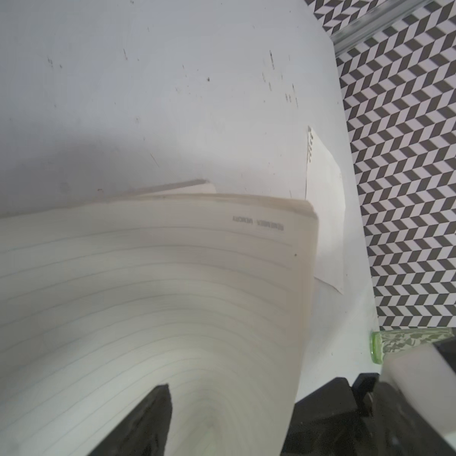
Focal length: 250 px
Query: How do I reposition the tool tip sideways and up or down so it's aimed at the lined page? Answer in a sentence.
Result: Move 3.5 inches left and 0.5 inches up to align with the lined page.
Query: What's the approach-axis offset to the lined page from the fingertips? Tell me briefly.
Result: Something like 0.7 inches.
